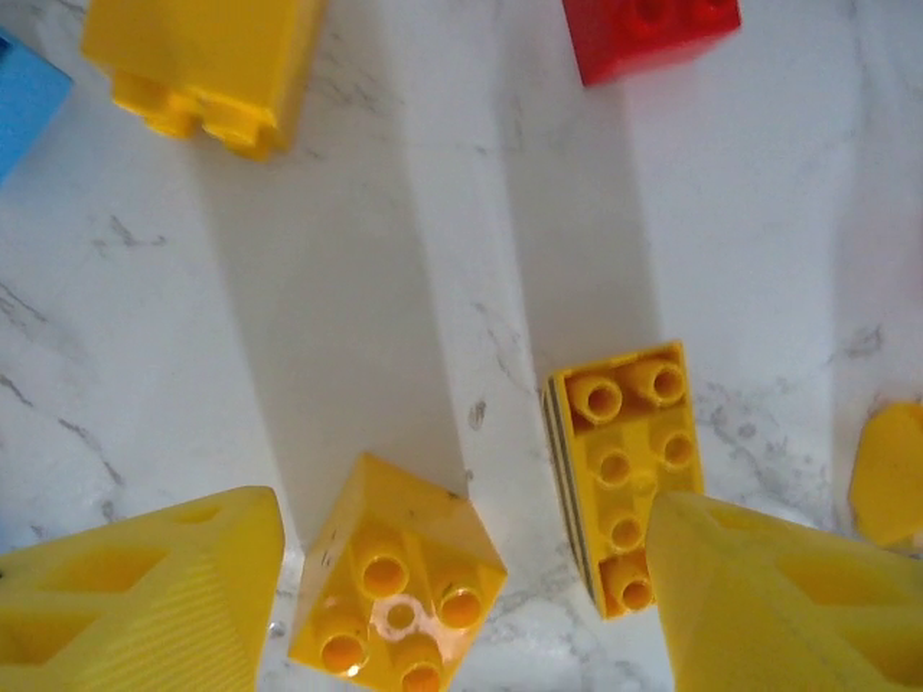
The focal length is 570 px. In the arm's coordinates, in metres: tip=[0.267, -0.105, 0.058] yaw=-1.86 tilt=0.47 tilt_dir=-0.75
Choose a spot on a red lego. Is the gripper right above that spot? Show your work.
Red lego: pixel (620, 36)
Spot straight below the gripper: (424, 441)
Gap right in the picture ≈ 0.039 m
Gap up in the picture ≈ 0.093 m
Picture right, in the arm's axes = (cos(yaw), sin(yaw)) = (cos(-1.86), sin(-1.86)) = (-0.285, -0.958)
Picture up, in the arm's axes = (-sin(yaw), cos(yaw)) = (0.958, -0.285)
Move = gap right × picture right + gap up × picture up = 0.039 × (-0.285, -0.958) + 0.093 × (0.958, -0.285) = (0.078, -0.064) m
Target = tip + move = (0.267, -0.105) + (0.078, -0.064) = (0.345, -0.169) m
Length of the move = √(0.078² + (-0.064)²) = 0.101 m
Lined up (within 0.02 m)? 0.101 ≥ 0.02, so no
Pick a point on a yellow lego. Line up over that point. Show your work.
Yellow lego: pixel (620, 421)
Spot straight below the gripper: (424, 441)
Gap right in the picture ≈ 0.044 m
Gap up in the picture ≈ 0.008 m
Picture right, in the arm's axes = (cos(yaw), sin(yaw)) = (cos(-1.86), sin(-1.86)) = (-0.285, -0.958)
Picture up, in the arm's axes = (-sin(yaw), cos(yaw)) = (0.958, -0.285)
Move = gap right × picture right + gap up × picture up = 0.044 × (-0.285, -0.958) + 0.008 × (0.958, -0.285) = (-0.005, -0.044) m
Target = tip + move = (0.267, -0.105) + (-0.005, -0.044) = (0.262, -0.149) m
Length of the move = √((-0.005)² + (-0.044)²) = 0.044 m
Lined up before the move (within 0.02 m)? 0.044 ≥ 0.02, so no
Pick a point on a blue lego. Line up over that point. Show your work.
Blue lego: pixel (33, 87)
Spot straight below the gripper: (424, 441)
Gap right in the picture ≈ -0.077 m
Gap up in the picture ≈ 0.076 m
Picture right, in the arm's axes = (cos(yaw), sin(yaw)) = (cos(-1.86), sin(-1.86)) = (-0.285, -0.958)
Picture up, in the arm's axes = (-sin(yaw), cos(yaw)) = (0.958, -0.285)
Move = gap right × picture right + gap up × picture up = -0.077 × (-0.285, -0.958) + 0.076 × (0.958, -0.285) = (0.095, 0.052) m
Target = tip + move = (0.267, -0.105) + (0.095, 0.052) = (0.362, -0.053) m
Length of the move = √(0.095² + 0.052²) = 0.108 m
Lined up before the move (within 0.02 m)? 0.108 ≥ 0.02, so no
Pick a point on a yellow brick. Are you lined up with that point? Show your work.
Yellow brick: pixel (222, 65)
Spot straight below the gripper: (424, 441)
Gap right in the picture ≈ -0.040 m
Gap up in the picture ≈ 0.077 m
Picture right, in the arm's axes = (cos(yaw), sin(yaw)) = (cos(-1.86), sin(-1.86)) = (-0.285, -0.958)
Picture up, in the arm's axes = (-sin(yaw), cos(yaw)) = (0.958, -0.285)
Move = gap right × picture right + gap up × picture up = -0.040 × (-0.285, -0.958) + 0.077 × (0.958, -0.285) = (0.085, 0.016) m
Target = tip + move = (0.267, -0.105) + (0.085, 0.016) = (0.352, -0.089) m
Length of the move = √(0.085² + 0.016²) = 0.086 m
Lined up (within 0.02 m)? 0.086 ≥ 0.02, so no
